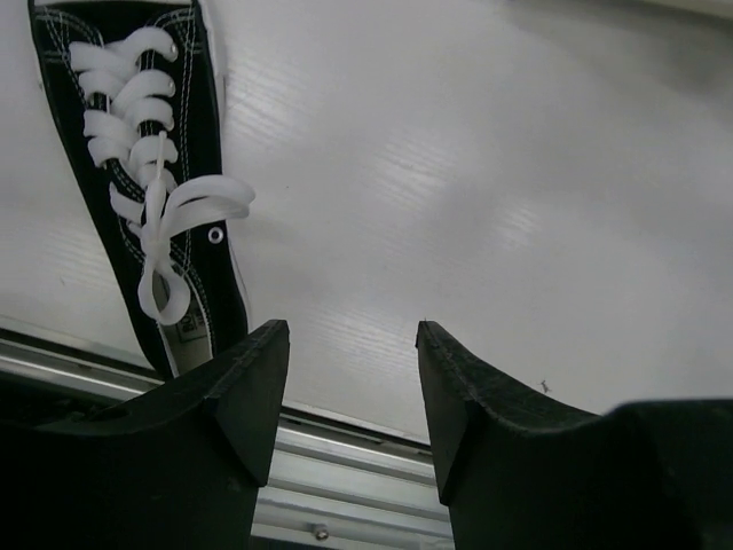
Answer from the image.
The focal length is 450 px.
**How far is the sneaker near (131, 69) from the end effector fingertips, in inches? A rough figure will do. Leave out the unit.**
6

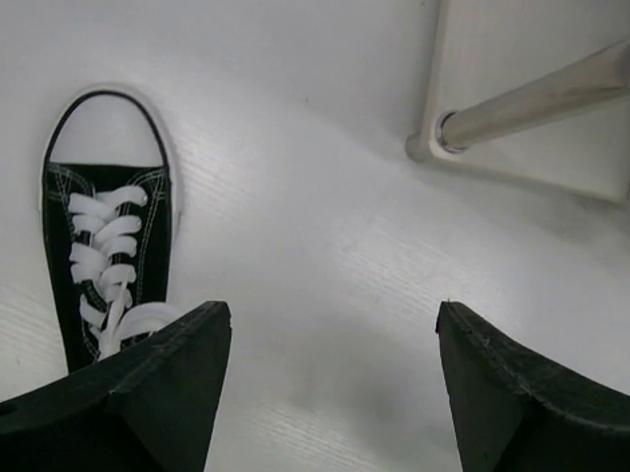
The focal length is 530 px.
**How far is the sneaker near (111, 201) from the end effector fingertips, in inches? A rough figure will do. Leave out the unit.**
9

